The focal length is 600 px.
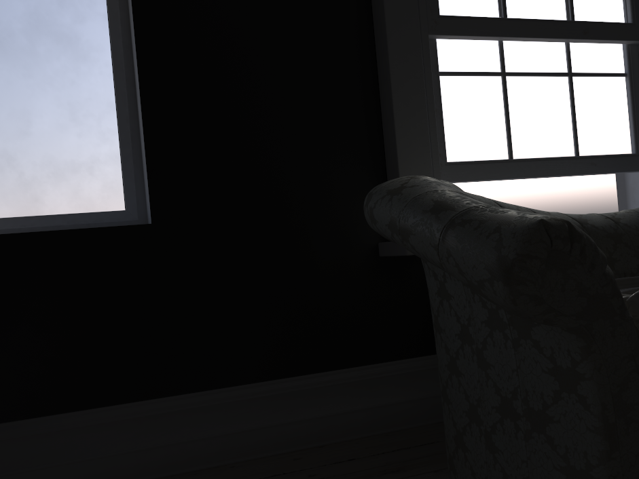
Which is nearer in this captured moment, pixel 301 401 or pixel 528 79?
pixel 301 401

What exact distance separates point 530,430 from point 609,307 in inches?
16.4

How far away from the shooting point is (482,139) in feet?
10.2

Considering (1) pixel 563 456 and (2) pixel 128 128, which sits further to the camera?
(2) pixel 128 128

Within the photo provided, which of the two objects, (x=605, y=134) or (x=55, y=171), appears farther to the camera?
(x=605, y=134)

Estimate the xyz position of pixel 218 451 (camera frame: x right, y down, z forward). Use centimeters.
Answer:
(-44, 93, 262)

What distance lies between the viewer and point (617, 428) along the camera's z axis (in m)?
1.29

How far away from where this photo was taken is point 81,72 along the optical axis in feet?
9.40

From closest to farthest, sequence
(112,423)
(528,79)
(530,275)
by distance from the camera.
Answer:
(530,275)
(112,423)
(528,79)

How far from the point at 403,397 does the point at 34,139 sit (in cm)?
212

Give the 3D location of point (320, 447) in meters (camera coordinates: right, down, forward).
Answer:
(0.00, 0.95, 2.74)

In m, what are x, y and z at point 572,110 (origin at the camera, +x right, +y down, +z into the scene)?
(1.38, -0.70, 3.29)

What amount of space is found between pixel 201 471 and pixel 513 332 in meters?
1.63

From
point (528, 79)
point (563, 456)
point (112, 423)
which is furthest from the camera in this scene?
point (528, 79)

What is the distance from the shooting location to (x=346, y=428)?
110 inches

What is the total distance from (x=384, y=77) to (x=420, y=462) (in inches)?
69.1

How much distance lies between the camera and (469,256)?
4.44 ft

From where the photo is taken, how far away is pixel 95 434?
2482 millimetres

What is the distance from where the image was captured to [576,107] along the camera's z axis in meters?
3.31

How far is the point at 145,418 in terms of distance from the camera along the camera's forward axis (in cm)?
255

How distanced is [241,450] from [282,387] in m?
0.32

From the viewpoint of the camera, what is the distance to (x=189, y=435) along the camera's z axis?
260 centimetres

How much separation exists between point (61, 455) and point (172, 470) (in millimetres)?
451
